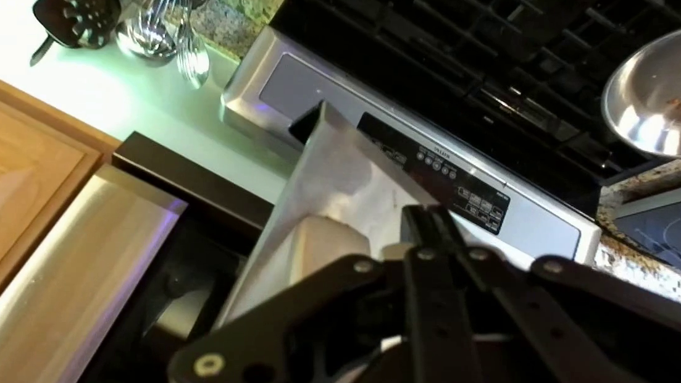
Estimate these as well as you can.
Query: Please estimate how far the steel pan at column 664, row 108 lies from point column 658, row 251. I need it in meters.
Result: 0.493 m
Query: Please estimate how far point column 17, row 144 lies from point column 159, row 317. I need it in meters.
Result: 0.233 m
Query: Please estimate how far point column 332, row 96 lies from point column 219, row 102. I need it in meters.
Result: 0.214 m
Query: Please estimate how far point column 415, row 161 lies from point column 69, row 222. I need it in meters.
Result: 0.591 m
